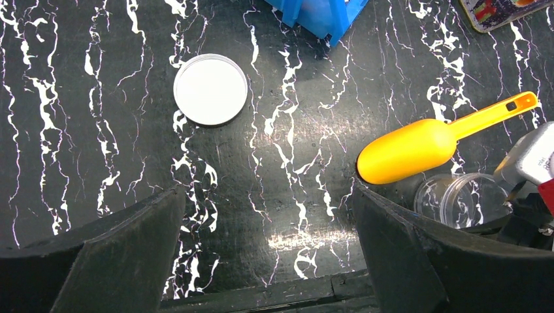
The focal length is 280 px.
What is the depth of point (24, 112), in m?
0.320
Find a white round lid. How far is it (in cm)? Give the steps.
Pixel: (210, 86)
Edges: (174, 89), (247, 89)
Size in pixels = 247 − 174 = 73 px
True size ≈ 8.6 cm
Depth = focal length × true size ÷ size in pixels = 280 × 8.6 ÷ 73 = 33.0 cm
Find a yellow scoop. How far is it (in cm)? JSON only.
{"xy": [414, 149], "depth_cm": 31.7}
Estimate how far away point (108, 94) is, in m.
0.330
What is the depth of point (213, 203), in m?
0.329
